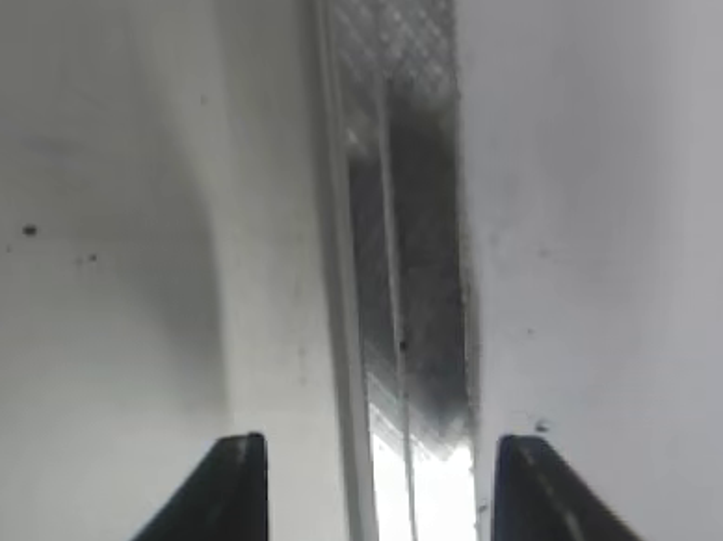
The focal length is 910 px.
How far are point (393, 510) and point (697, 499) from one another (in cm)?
5.1

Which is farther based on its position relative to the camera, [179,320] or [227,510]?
[179,320]

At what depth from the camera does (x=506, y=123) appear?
129mm

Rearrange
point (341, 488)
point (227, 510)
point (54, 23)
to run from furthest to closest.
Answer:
point (341, 488)
point (54, 23)
point (227, 510)

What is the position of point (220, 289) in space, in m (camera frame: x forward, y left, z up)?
(0.135, 0.021, -0.003)

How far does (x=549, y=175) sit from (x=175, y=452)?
0.071 meters

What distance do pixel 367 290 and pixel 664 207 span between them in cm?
4.6

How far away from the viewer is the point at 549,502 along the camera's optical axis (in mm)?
97

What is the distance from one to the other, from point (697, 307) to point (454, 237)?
0.041m

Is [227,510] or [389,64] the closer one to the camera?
[227,510]

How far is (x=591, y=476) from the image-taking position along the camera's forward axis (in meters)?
0.148

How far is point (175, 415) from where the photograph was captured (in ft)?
0.460

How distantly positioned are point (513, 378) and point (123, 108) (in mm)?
70

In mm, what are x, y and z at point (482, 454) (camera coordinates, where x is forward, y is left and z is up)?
(144, -19, -29)

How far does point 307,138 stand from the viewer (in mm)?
129

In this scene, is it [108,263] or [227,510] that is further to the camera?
[108,263]

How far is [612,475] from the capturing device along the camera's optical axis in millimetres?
148

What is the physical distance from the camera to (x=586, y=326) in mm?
140

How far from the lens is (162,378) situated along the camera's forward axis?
0.138 m

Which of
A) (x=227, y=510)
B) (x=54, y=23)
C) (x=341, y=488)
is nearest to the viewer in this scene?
(x=227, y=510)

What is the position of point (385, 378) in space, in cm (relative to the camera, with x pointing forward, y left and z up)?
(13.8, -0.4, -1.6)

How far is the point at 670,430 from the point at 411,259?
0.052 m

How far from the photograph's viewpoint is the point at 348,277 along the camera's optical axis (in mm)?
134
